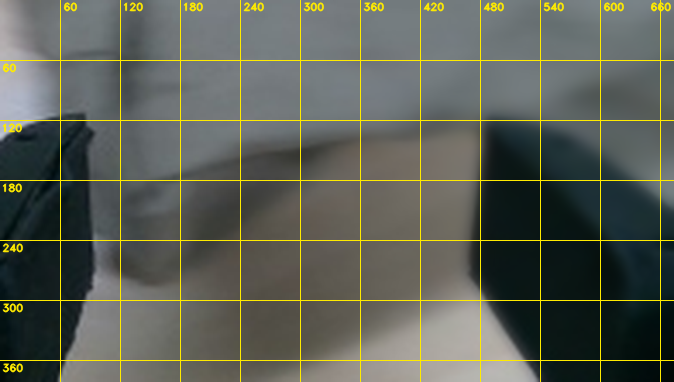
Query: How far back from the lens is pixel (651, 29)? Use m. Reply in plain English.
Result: I'd say 0.212 meters.
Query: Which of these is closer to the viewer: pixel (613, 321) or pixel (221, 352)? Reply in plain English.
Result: Pixel (613, 321) is closer to the camera.
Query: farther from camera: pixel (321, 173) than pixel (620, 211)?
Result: yep
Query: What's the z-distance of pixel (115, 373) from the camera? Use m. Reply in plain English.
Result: It's roughly 0.176 meters from the lens.
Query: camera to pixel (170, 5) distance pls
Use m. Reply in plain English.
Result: Depth: 0.198 meters.
